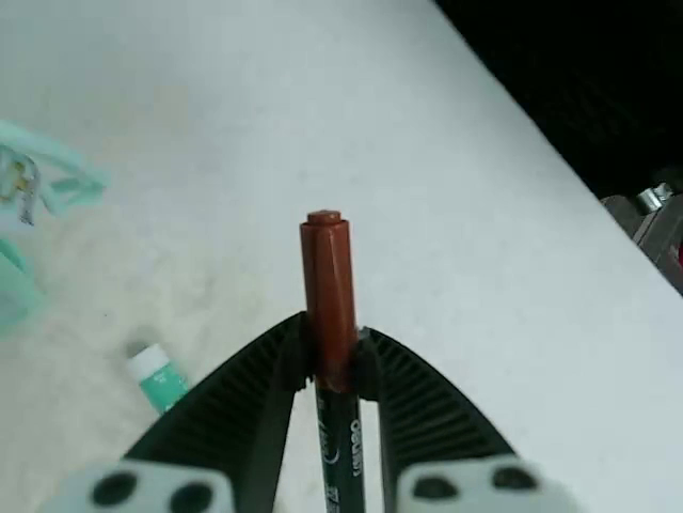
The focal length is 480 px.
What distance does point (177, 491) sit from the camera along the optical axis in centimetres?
7.2

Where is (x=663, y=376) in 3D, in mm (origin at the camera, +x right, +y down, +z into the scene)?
(258, 99, 400)

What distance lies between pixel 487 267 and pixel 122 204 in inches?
9.71

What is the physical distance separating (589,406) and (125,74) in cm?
39.3

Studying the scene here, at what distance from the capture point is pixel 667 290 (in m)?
0.417

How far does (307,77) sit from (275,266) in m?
0.131

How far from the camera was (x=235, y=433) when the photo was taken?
89 millimetres

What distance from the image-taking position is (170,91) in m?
0.292

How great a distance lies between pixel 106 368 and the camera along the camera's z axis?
10.16 inches

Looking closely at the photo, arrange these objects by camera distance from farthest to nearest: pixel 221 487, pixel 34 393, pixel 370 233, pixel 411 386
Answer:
pixel 370 233 → pixel 34 393 → pixel 411 386 → pixel 221 487

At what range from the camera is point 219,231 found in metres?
0.291

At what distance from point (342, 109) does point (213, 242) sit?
12.7 centimetres

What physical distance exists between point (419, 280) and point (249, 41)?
195 mm

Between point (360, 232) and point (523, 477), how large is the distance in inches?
9.96

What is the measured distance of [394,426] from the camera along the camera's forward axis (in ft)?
0.300

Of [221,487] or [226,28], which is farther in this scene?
[226,28]

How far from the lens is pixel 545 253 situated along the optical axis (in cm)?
37.6

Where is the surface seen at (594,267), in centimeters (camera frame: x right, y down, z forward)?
(19.7, 0.9, 39.1)

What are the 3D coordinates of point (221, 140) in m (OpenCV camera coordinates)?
(-0.081, -0.072, 0.299)

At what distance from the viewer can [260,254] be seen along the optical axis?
0.975 ft

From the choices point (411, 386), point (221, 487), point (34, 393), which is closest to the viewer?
point (221, 487)

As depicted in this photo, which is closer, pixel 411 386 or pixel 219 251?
pixel 411 386

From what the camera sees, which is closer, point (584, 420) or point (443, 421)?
point (443, 421)
